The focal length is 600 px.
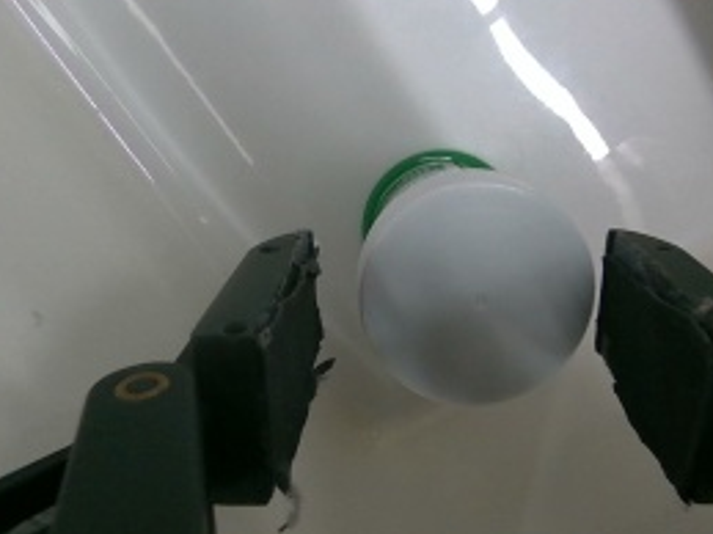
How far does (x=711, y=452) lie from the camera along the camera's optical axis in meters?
0.069

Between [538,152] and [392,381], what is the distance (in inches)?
2.90

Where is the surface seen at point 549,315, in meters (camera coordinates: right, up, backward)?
(0.028, -0.007, -0.086)

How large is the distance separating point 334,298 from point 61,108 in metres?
0.080

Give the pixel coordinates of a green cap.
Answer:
(414, 177)

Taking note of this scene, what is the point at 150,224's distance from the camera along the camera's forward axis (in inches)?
6.12

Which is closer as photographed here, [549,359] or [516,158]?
[549,359]

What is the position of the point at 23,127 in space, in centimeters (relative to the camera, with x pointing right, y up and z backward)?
(-7.9, 3.3, -14.9)

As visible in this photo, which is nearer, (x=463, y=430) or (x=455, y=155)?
(x=455, y=155)

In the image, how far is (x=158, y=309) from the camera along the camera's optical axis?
6.40 inches

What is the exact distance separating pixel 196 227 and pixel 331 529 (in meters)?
0.098

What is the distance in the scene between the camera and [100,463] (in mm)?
59

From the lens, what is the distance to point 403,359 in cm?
8.9

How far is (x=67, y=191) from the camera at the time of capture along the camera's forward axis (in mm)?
153

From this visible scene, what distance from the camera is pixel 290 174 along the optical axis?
151 mm

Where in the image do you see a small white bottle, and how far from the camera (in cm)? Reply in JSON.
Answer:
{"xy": [477, 287], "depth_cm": 8.6}

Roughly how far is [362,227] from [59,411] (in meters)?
0.098

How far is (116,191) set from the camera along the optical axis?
15.3 cm

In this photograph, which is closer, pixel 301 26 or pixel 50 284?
pixel 301 26
